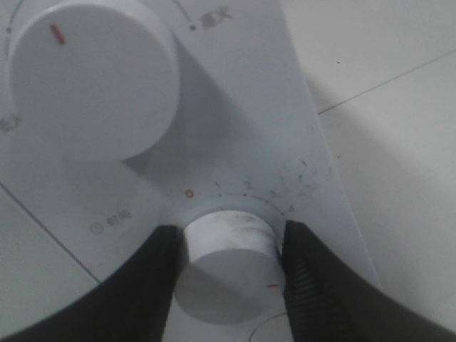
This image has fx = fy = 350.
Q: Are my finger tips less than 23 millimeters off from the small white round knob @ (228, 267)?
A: yes
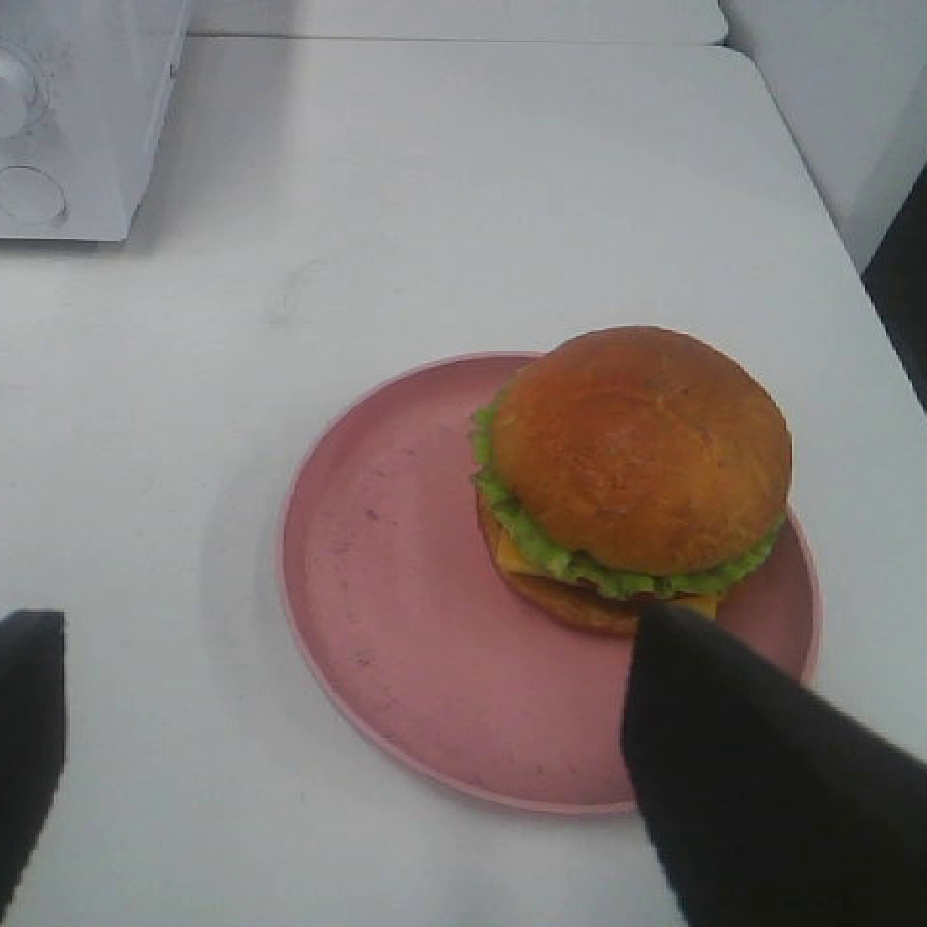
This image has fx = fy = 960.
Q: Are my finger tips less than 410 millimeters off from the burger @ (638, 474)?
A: yes
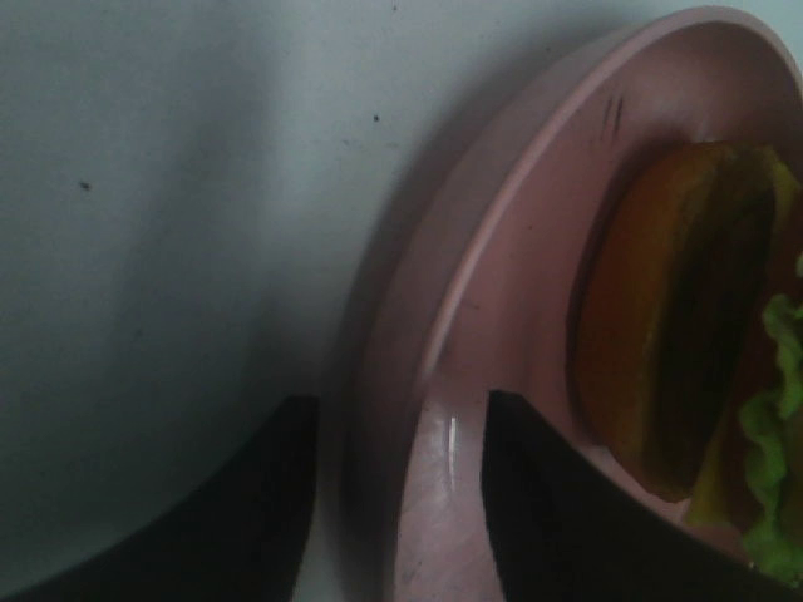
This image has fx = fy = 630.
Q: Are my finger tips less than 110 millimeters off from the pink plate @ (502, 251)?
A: yes
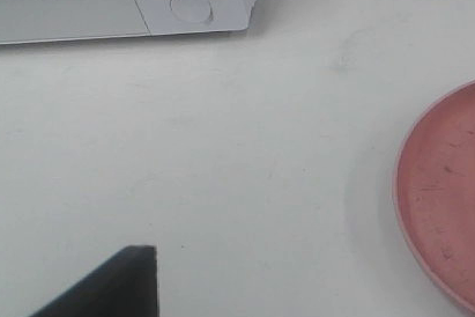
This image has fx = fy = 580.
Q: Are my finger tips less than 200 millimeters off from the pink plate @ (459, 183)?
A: no
